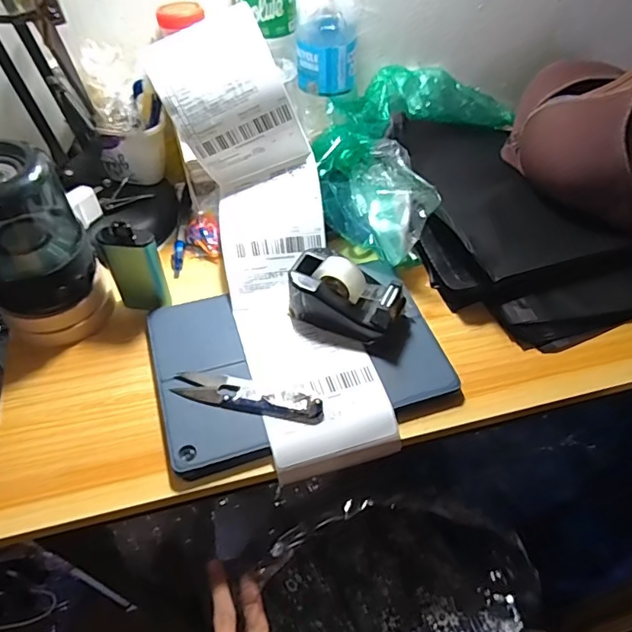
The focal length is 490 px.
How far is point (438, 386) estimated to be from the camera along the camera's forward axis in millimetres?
411

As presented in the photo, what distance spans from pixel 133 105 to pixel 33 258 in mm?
181

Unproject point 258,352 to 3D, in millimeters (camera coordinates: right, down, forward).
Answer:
(-49, 32, 425)

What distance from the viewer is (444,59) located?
577mm

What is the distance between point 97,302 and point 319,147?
0.270m

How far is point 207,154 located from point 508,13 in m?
0.377

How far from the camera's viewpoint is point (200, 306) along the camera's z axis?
0.451m

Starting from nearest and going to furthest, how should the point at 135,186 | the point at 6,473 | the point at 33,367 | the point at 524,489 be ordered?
the point at 6,473
the point at 33,367
the point at 135,186
the point at 524,489

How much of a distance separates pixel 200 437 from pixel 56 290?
0.165 metres

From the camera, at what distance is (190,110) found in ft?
1.424

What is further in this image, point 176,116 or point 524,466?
point 524,466

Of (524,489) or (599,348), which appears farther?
(524,489)

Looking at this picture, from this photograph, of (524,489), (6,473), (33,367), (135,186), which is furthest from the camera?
(524,489)

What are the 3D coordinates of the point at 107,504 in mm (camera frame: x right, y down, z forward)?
(-149, 135, 356)

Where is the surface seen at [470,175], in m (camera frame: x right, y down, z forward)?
(0.202, -0.182, 0.642)

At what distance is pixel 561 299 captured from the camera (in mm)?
476

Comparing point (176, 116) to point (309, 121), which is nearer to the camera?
point (176, 116)

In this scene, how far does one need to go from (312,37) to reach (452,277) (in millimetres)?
266

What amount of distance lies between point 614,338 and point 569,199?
0.159 metres

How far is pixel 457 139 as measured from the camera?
0.658m

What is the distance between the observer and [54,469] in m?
0.374

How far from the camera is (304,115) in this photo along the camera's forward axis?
1.798 ft

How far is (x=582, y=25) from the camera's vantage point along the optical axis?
59.2 cm
